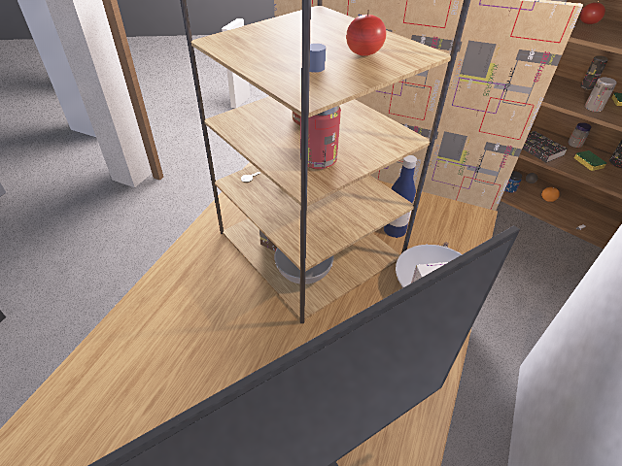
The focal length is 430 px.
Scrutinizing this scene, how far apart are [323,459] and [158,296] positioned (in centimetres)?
58.9

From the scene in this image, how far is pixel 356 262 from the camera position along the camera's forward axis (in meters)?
1.097

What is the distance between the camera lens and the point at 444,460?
1408 mm

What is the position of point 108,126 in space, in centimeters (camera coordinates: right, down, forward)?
(-102.3, -53.7, 210.8)

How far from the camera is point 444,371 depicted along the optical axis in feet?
2.188

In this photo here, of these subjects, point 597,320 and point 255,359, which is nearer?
point 255,359

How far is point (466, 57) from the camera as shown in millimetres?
1180

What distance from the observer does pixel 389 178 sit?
60.01 inches

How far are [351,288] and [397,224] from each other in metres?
0.226

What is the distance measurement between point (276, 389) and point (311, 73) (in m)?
0.523

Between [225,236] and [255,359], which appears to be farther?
[225,236]

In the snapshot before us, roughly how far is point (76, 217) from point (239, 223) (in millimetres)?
1426

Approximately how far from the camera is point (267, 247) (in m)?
1.122

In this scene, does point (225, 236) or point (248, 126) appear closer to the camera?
point (248, 126)

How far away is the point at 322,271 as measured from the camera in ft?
3.472

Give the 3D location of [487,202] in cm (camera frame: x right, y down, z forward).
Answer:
(55.9, -9.8, 143.5)

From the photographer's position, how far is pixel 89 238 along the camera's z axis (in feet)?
6.792

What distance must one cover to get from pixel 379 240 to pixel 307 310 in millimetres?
296

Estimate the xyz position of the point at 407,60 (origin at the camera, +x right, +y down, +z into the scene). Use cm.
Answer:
(16.2, -29.1, 74.7)

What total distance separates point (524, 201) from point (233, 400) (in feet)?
7.546

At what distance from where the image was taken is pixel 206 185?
2.386m
